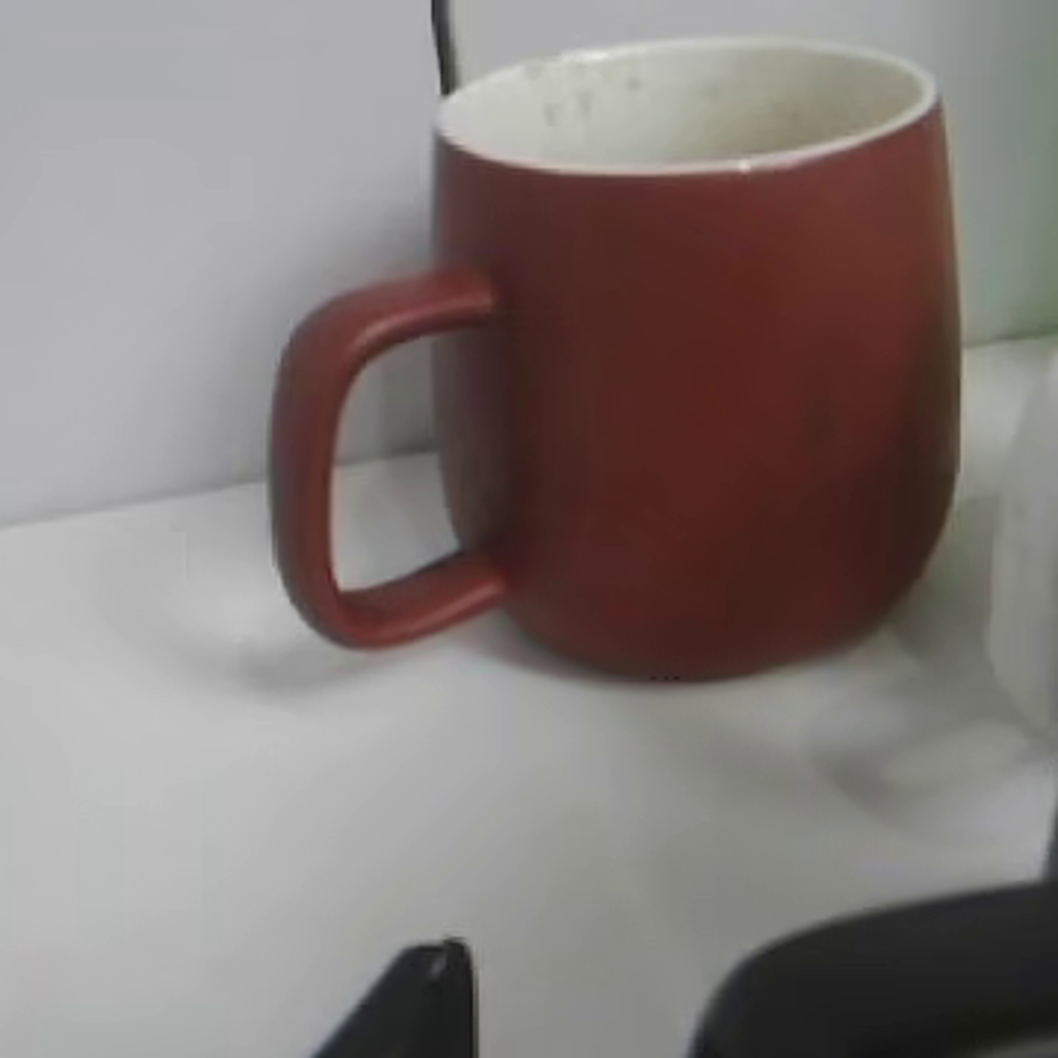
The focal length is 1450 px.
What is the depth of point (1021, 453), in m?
0.173
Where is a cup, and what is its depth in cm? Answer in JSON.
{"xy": [690, 294], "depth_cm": 20.0}
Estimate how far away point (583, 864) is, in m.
0.204
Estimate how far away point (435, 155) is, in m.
0.219
